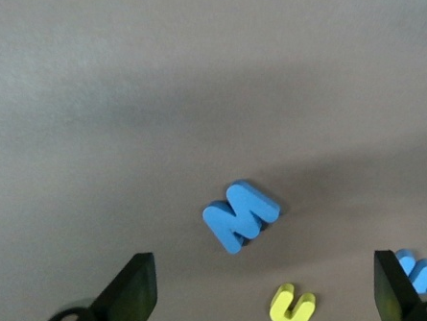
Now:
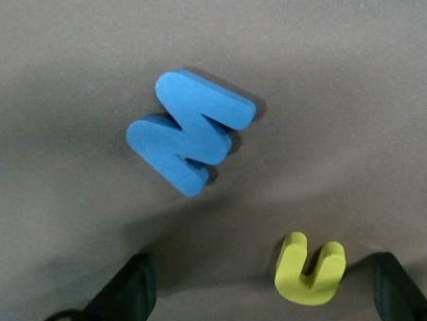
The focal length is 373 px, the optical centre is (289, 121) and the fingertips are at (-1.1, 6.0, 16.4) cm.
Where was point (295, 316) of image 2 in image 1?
out of view
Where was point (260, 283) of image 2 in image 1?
[260, 310]
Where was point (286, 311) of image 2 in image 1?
out of view
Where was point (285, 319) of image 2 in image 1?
out of view
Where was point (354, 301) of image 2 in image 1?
out of view
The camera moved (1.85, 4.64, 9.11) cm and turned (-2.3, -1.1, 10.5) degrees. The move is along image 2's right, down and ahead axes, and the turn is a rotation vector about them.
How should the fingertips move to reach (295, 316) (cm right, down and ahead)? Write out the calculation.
Same point in image 1: out of view, so can't triangulate
Depth by eye ≈ 14.8 cm
Right of the camera = (x - centre x) · depth / focal length = (295 - 289) · 14.8 / 373 = 0.2 cm
Down from the camera = (y - centre y) · depth / focal length = (316 - 121) · 14.8 / 373 = 7.7 cm
Offset = (right, down, depth) - fingertips = (0.2, 7.7, 14.8) - (-1.1, 6.0, 16.4) = (1.3, 1.7, -1.6) cm
Would closing now pinch that exact spot? maybe
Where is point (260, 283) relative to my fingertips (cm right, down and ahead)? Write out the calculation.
Same point in image 1: (260, 310)
Lens distortion: small
Without the rotation = (260, 310) rotated by (2.3, 1.1, -10.5) degrees = (301, 293)
Parallax in x = 301 - 260 = 41 px
Pixels from centre = 301 - 289 = 12 px
Depth = (focal length · move right - pixels from centre · move ahead) / parallax = (373 · 1.85 - 12 · 9.11) / 41 = (690.05 - 109.32) / 41 = 580.73 / 41 = 14.2 cm
Right of the camera = (x - centre x) · depth / focal length = (260 - 289) · 14.2 / 373 = -1.1 cm
Down from the camera = (y - centre y) · depth / focal length = (283 - 121) · 14.2 / 373 = 6.2 cm
Offset = (right, down, depth) - fingertips = (-1.1, 6.2, 14.2) - (-1.1, 6.0, 16.4) = (0.0, 0.2, -2.2) cm
Would closing now pinch that exact spot? yes
